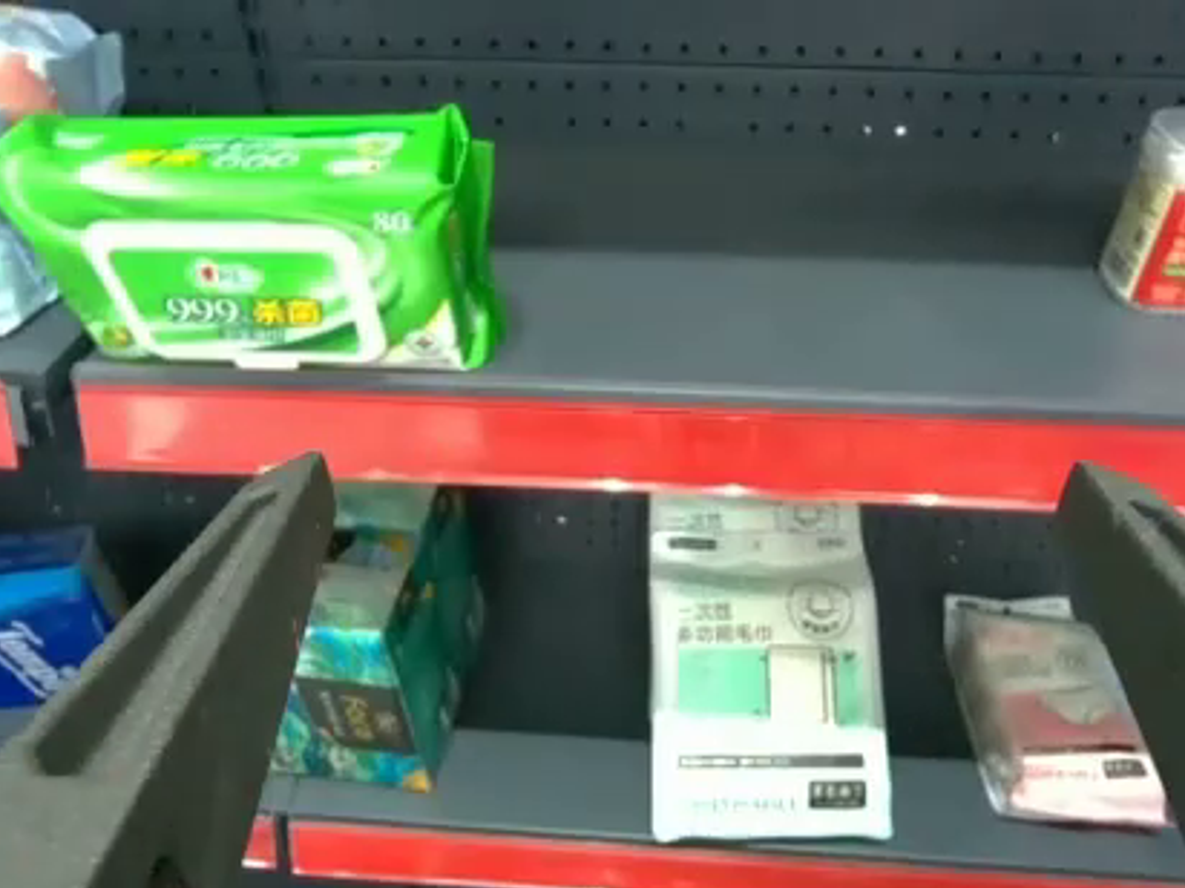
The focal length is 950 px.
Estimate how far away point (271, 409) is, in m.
0.448
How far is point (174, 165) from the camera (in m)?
0.383
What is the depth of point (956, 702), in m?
0.804
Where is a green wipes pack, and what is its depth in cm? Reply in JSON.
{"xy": [260, 242], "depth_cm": 38.5}
